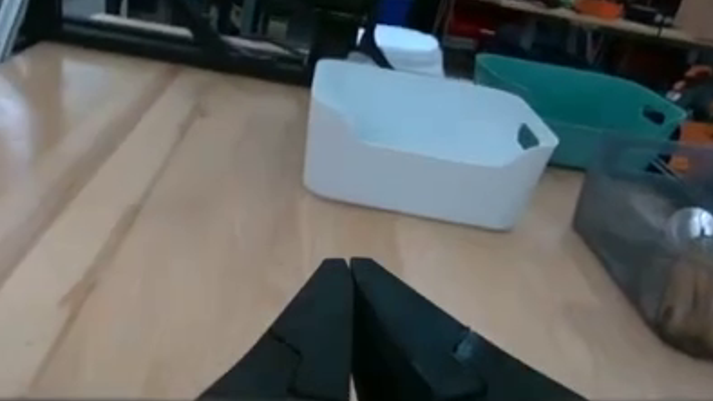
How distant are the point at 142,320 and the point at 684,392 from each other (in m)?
0.31

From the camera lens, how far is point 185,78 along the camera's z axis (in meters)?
0.58

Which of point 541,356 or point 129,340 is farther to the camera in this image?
point 541,356

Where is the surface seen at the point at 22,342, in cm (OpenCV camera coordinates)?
(-15.9, 6.8, 26.3)

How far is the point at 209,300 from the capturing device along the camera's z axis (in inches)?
12.65

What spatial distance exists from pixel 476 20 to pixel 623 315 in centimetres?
295.1

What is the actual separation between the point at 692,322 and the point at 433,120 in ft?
0.88

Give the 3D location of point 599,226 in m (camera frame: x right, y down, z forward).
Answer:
(0.190, 0.020, 0.485)

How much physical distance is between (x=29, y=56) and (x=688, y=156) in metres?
0.63

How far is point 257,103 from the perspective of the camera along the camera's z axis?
0.57 meters

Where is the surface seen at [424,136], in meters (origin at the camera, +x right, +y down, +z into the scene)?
(0.063, -0.062, 0.564)

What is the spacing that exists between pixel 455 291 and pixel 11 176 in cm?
30.6

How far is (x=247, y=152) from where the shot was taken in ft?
1.58

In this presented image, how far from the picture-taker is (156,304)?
0.31 metres

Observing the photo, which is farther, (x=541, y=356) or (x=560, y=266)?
(x=560, y=266)

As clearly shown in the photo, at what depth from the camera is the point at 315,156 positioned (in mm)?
439

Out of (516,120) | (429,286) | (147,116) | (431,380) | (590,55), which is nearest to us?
(431,380)

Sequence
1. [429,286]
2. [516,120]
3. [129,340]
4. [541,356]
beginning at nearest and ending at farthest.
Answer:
[129,340], [541,356], [429,286], [516,120]

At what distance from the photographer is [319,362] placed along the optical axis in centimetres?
6.7

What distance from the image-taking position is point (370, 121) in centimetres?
55.2

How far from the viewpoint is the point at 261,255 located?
369mm

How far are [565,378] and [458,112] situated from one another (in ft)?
0.92

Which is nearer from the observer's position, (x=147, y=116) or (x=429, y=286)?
(x=429, y=286)
